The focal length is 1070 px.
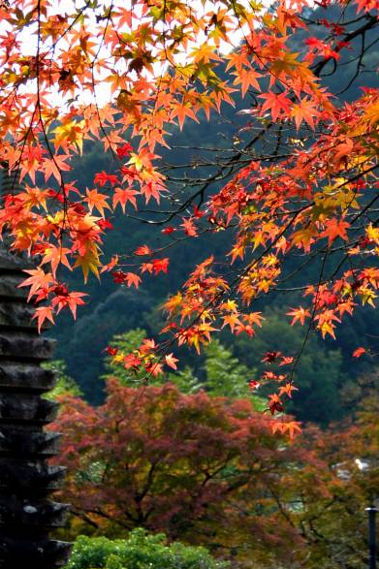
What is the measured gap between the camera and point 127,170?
17.6ft

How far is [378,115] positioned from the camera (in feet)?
15.3

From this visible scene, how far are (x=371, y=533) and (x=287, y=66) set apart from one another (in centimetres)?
813

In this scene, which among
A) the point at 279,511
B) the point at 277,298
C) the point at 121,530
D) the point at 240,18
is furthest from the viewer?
the point at 277,298

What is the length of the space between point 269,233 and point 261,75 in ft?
5.50

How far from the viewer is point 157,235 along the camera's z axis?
124 feet

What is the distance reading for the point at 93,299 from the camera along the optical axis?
1566 inches

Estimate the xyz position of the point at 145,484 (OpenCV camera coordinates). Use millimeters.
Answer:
(-706, 3243, 17581)

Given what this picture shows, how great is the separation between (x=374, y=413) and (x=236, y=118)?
1032 cm

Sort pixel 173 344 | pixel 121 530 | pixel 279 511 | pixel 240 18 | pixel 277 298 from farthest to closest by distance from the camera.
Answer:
1. pixel 277 298
2. pixel 279 511
3. pixel 121 530
4. pixel 173 344
5. pixel 240 18

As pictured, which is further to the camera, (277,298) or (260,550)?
(277,298)

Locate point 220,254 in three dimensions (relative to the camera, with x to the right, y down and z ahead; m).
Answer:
(1.13, -1.09, 38.91)

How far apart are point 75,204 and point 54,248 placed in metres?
0.25

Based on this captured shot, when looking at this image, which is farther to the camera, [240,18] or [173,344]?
[173,344]

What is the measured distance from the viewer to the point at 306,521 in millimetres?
19089

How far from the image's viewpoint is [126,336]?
3118 centimetres

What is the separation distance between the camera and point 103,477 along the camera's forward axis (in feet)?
57.9

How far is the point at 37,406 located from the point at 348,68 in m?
39.1

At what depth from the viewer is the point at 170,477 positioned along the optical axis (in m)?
17.7

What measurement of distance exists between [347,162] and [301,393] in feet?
107

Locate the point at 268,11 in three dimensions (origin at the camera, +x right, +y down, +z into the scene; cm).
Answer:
(38, -129, 503)

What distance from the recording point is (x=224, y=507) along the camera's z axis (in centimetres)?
1778

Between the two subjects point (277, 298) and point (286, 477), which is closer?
point (286, 477)
